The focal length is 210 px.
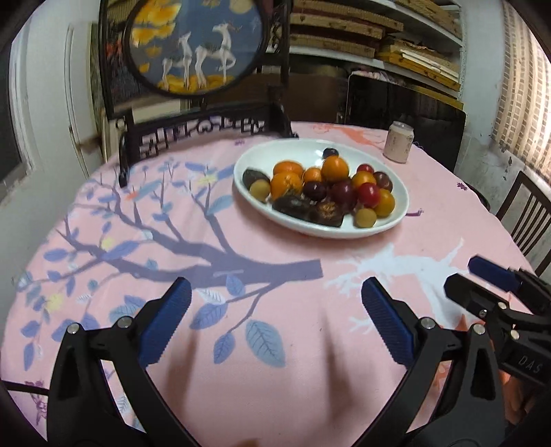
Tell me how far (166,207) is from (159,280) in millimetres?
122

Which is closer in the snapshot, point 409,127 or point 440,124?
point 409,127

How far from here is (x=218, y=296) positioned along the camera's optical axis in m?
0.174

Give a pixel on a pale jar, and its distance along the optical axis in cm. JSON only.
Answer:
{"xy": [398, 146], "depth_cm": 40.6}

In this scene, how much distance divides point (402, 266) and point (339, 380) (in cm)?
14.4

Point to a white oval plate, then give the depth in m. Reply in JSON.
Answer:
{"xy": [310, 151], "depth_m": 0.379}

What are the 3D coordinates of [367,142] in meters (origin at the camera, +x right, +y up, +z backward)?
(0.251, 0.207, -0.512)

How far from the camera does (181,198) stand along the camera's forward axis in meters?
0.284

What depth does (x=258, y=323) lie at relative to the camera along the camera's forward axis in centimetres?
15.8

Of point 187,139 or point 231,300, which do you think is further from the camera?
point 187,139

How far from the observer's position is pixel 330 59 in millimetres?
957

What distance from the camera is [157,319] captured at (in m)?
0.071

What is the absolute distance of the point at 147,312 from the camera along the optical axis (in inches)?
2.88

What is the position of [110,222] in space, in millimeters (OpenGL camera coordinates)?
(-243, -7, -242)

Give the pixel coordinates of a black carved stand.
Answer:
[207,132]

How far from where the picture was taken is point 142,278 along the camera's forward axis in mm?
180

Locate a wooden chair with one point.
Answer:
(527, 213)

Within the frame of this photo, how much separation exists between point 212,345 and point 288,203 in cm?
15.1

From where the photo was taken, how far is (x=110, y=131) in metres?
0.930

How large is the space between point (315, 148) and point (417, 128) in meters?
1.919

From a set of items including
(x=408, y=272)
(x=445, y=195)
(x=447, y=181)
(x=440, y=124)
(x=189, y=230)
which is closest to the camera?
(x=408, y=272)
